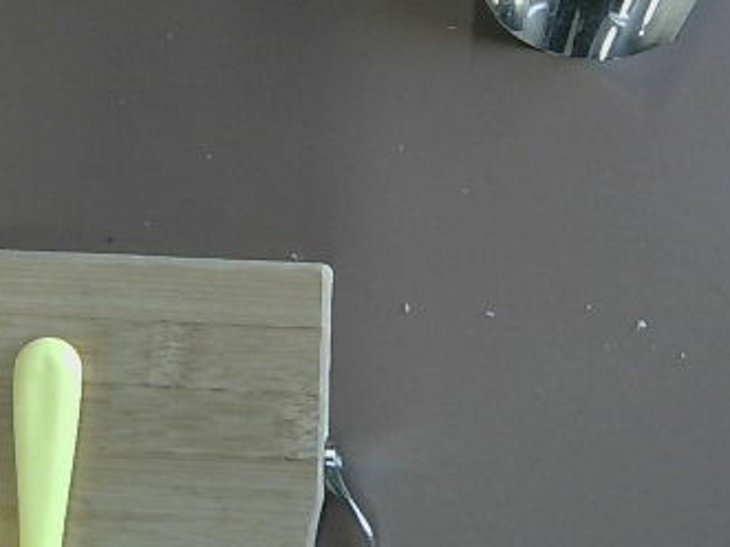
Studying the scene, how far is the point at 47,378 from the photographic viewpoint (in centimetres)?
34.4

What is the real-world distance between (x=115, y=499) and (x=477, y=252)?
0.149 m

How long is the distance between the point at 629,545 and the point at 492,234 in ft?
0.387

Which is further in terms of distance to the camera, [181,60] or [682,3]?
[181,60]

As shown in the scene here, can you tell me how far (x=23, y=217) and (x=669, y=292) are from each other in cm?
22.8

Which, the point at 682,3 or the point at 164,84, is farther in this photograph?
the point at 164,84

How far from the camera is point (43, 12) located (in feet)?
1.172

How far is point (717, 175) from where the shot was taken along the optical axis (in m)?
0.341

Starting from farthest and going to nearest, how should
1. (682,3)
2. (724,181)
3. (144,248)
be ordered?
(144,248)
(724,181)
(682,3)

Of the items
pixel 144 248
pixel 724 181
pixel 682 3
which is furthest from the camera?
pixel 144 248

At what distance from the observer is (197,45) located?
35.3 cm

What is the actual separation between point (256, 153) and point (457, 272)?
81 mm

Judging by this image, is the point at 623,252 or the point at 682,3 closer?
the point at 682,3

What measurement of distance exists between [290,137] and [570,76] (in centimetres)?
9.9

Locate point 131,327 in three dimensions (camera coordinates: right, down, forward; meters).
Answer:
(-0.078, 0.018, 0.350)

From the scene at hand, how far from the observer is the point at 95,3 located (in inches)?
13.98

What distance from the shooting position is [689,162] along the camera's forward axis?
1.121 ft

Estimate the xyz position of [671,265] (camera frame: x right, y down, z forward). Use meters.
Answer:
(0.105, -0.003, 0.347)

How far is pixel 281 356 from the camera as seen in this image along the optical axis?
346 millimetres

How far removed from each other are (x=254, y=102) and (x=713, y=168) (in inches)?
6.28

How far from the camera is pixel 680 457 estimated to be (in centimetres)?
35.4

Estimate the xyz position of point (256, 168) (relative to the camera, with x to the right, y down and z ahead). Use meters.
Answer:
(-0.038, -0.037, 0.356)

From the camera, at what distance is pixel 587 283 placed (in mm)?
350
